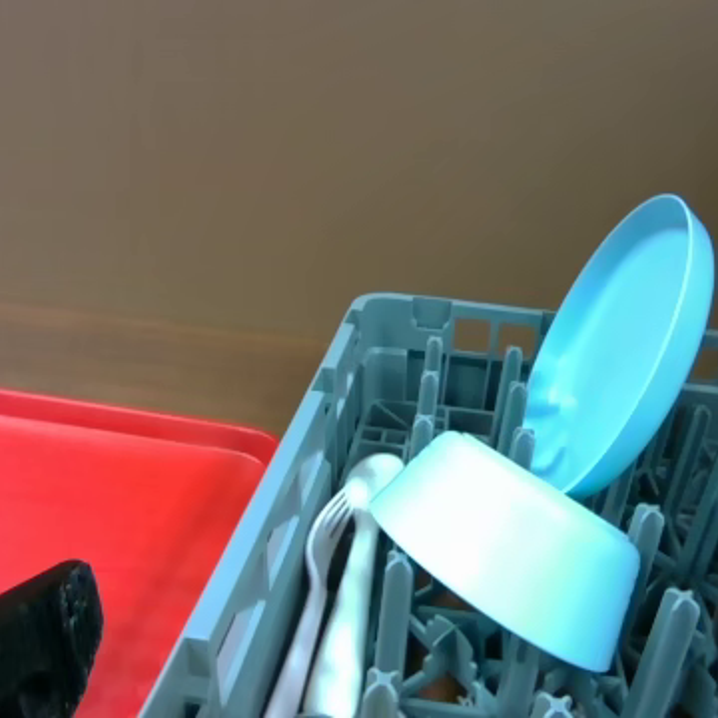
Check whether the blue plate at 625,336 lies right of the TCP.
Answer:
Yes.
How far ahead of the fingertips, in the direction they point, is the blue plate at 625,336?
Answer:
I'd say 11.5 in.
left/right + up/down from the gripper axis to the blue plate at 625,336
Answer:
Move the gripper 5.1 in right and 3.2 in down.
